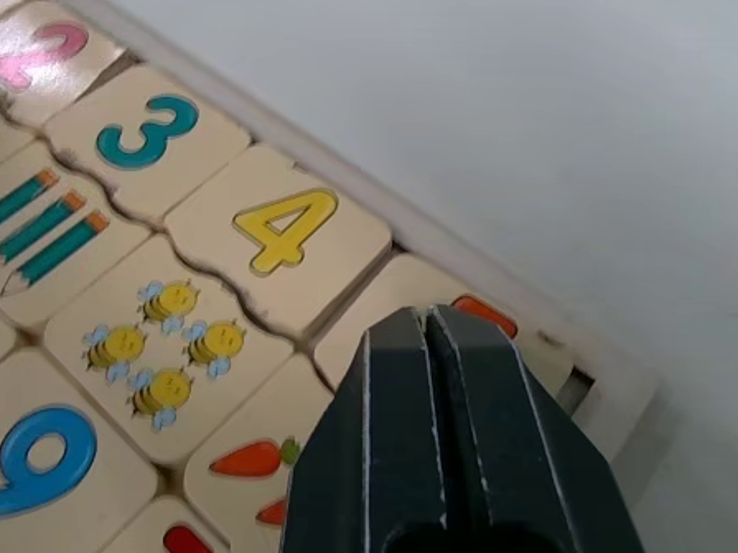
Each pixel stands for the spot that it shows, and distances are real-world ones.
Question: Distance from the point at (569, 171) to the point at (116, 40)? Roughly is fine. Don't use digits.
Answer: Four inches

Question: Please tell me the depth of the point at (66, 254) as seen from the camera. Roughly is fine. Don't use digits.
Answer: Four inches

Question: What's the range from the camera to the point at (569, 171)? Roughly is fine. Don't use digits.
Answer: Five inches

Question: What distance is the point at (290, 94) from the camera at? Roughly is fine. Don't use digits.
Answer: Five inches

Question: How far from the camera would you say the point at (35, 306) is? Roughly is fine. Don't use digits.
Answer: Four inches

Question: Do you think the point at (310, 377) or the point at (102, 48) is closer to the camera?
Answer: The point at (310, 377)

